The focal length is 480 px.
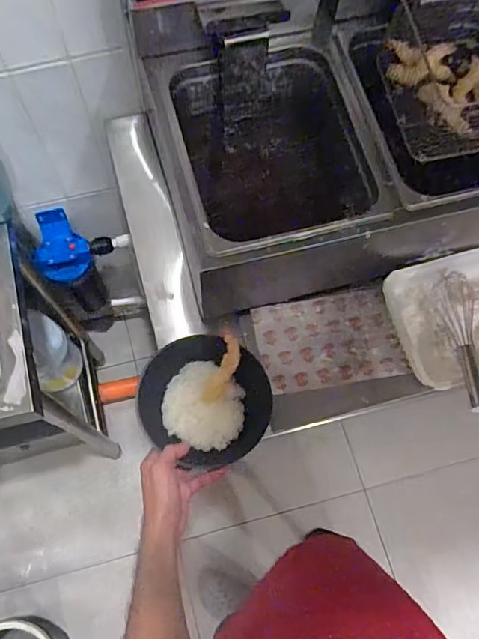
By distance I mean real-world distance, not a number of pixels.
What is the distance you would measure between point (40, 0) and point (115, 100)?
195mm

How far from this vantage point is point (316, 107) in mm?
803

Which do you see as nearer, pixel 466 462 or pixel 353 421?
pixel 466 462

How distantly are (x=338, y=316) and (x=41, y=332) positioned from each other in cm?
73.1

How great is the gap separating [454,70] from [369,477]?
1.134 m

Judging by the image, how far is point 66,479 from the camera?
1.590m

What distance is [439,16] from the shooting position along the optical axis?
0.799 m

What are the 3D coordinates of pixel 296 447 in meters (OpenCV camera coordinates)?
(0.183, 0.430, 1.517)

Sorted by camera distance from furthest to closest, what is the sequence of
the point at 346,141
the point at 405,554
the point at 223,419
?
the point at 405,554 > the point at 346,141 > the point at 223,419

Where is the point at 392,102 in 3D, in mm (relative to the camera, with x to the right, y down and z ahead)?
(229, -314, 793)

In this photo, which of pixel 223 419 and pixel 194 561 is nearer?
pixel 223 419

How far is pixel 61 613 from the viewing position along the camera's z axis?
131.3 centimetres

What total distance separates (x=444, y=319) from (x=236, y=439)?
15.40 inches

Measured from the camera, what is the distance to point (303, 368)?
0.768 meters

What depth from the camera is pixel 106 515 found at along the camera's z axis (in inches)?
63.10

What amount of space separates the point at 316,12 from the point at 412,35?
146 millimetres

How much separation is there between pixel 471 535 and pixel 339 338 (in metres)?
0.965

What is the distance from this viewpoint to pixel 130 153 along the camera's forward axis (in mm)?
1038

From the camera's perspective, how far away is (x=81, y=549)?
155.1cm

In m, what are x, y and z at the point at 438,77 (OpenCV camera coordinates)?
(0.293, -0.344, 0.788)

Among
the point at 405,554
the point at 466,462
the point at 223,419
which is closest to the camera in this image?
the point at 223,419

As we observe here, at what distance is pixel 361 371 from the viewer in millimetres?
749
